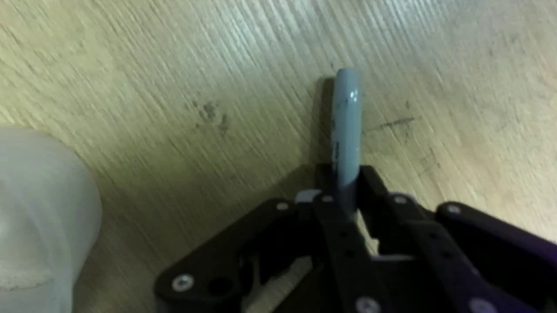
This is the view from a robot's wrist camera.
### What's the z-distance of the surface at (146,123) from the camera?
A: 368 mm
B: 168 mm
B

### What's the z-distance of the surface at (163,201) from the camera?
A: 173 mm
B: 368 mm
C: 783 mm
A

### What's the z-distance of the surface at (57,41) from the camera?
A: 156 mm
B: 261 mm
A

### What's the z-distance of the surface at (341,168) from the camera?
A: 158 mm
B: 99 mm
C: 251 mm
A

